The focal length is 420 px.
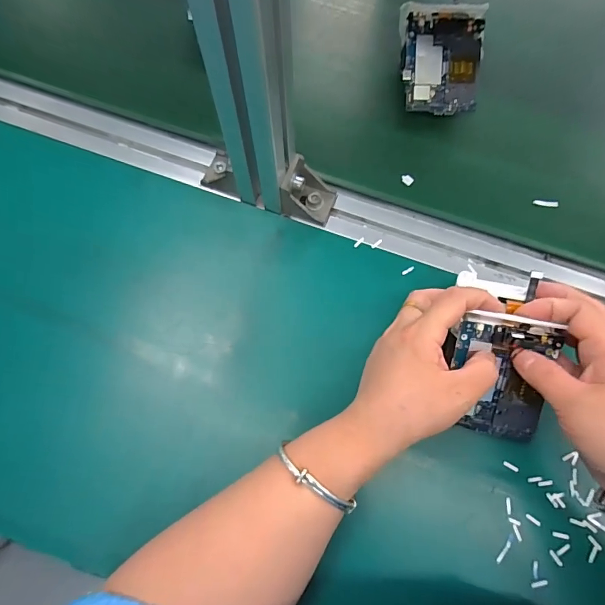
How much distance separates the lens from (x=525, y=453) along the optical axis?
1.007ft

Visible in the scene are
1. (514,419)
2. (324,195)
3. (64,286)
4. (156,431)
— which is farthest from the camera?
(156,431)

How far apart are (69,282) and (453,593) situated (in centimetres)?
49.5

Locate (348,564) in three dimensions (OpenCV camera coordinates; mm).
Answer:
(33, 184, 286)

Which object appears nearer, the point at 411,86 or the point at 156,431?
the point at 411,86

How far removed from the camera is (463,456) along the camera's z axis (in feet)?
1.01

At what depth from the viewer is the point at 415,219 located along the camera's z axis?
0.38 m

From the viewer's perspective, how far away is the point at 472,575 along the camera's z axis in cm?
28.4

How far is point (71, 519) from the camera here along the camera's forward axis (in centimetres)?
50.4

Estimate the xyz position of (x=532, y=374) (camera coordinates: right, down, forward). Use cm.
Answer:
(15.2, 4.8, 26.6)

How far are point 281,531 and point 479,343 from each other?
183mm

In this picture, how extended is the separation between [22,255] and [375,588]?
461mm

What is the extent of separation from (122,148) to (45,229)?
0.477 feet

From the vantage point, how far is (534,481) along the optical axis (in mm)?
302

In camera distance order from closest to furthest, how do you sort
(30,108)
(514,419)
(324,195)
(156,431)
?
(514,419) → (324,195) → (30,108) → (156,431)

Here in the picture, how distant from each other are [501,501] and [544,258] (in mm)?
208

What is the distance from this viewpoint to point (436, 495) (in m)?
0.30

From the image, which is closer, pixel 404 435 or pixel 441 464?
pixel 404 435

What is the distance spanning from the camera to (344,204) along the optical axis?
1.252 ft

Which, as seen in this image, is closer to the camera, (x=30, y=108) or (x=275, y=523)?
(x=275, y=523)

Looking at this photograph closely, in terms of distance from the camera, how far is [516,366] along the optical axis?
0.28 m

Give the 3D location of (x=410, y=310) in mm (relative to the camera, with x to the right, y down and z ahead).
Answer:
(79, 6, 300)

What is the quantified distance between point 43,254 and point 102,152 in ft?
0.49
